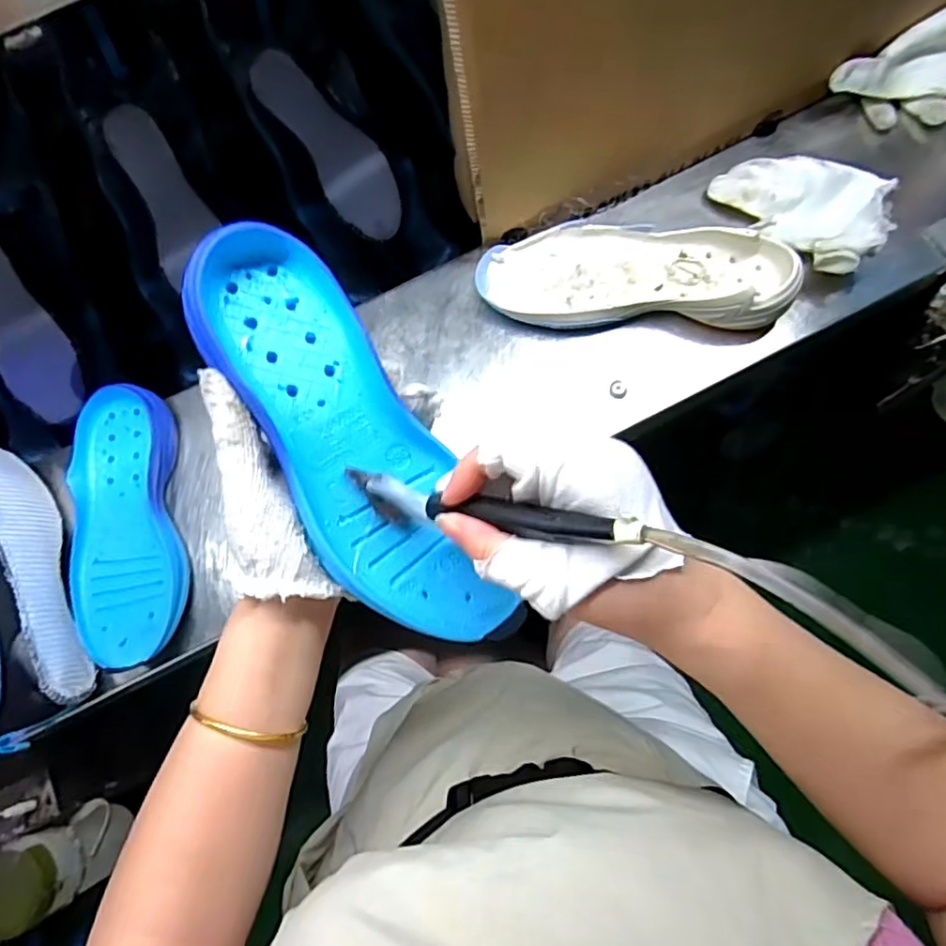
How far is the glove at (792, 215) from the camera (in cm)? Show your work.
Edge pixels: (710, 182), (889, 234)
True size ≈ 17.8 cm
Size in the image = √((889 - 710)² + (234 - 182)²) = 186 px
Focal length ≈ 610 px
Distance = focal length · true size / size in the image = 610 · 17.8 / 186 = 58.4 cm
